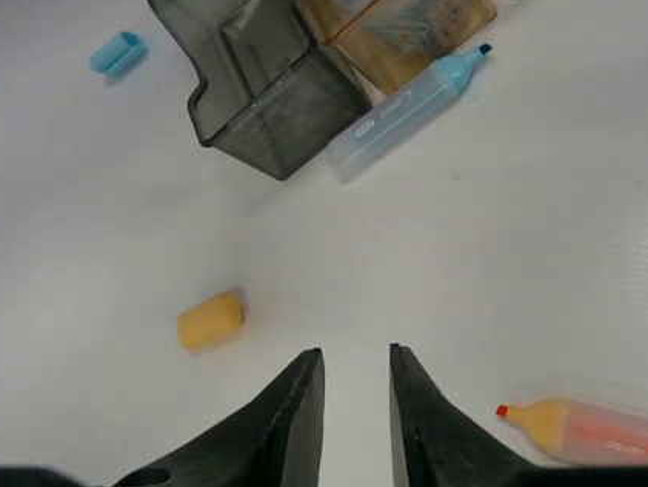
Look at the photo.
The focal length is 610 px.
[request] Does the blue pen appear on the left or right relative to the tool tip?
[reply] Right.
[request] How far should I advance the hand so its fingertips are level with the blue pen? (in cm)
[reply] 19.6 cm.
